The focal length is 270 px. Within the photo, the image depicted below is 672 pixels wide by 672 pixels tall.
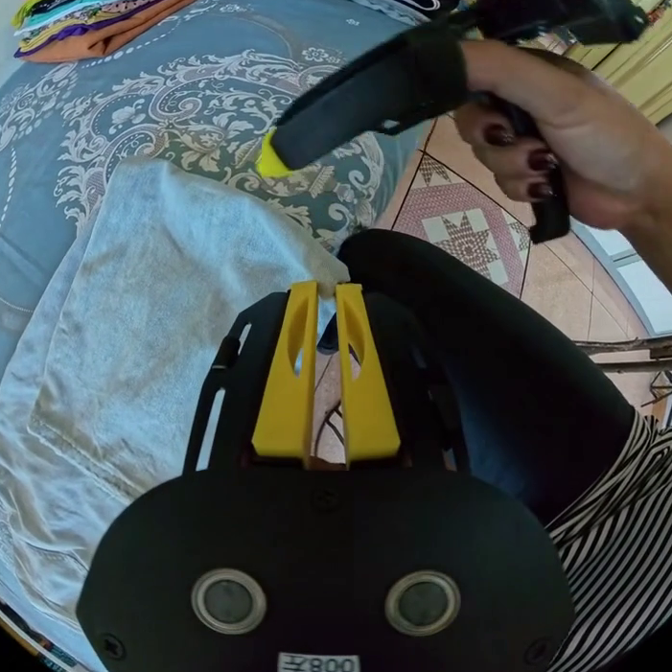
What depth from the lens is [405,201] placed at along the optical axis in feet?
3.621

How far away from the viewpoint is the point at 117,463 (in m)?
0.244

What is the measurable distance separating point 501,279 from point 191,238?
1.427 metres

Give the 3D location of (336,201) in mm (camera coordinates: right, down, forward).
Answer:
(1, -169, 314)

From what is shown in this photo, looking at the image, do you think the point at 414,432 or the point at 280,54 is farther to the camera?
the point at 280,54

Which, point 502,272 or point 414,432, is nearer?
point 414,432

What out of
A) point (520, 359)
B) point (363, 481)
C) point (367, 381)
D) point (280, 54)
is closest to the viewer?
point (363, 481)

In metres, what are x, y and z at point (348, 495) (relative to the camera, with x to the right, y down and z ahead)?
(0.003, 0.035, 0.054)

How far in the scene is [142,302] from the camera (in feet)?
0.824

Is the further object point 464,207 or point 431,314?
point 464,207

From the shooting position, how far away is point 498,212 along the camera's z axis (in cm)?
124.3

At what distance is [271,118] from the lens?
0.997 feet

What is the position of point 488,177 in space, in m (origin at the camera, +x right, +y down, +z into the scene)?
(0.903, -0.880, 1.236)

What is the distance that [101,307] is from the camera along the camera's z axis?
24.3 cm

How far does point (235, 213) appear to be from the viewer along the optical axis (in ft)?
0.796

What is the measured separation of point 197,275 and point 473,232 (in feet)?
4.357

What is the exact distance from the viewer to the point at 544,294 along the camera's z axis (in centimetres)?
132.5

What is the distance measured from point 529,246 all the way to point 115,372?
6.033ft

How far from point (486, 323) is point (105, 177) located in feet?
1.767

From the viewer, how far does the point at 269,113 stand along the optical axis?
11.96 inches

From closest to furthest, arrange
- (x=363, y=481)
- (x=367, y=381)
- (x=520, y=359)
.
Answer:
(x=363, y=481)
(x=367, y=381)
(x=520, y=359)

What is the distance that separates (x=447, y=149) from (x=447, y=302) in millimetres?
1428

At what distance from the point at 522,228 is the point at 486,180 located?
363 millimetres
